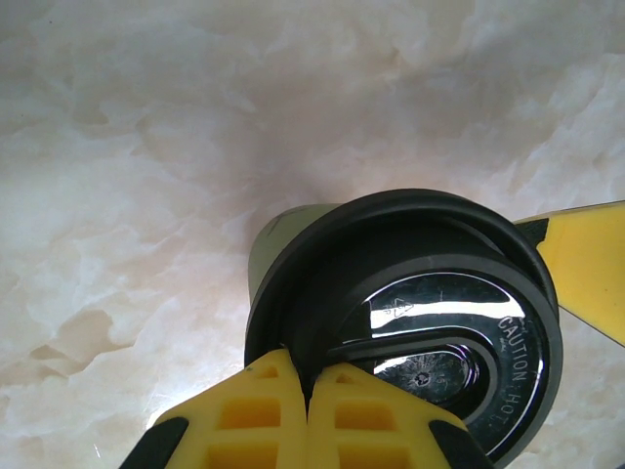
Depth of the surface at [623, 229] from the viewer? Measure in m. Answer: Around 0.131 meters.
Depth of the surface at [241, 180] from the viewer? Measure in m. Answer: Around 0.199 meters.
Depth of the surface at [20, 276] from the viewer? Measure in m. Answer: Around 0.178 meters.
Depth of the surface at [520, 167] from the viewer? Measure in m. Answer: Around 0.243 meters.
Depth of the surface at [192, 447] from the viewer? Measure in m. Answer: Around 0.057 meters.
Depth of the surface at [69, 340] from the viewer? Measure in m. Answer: Around 0.188 meters.
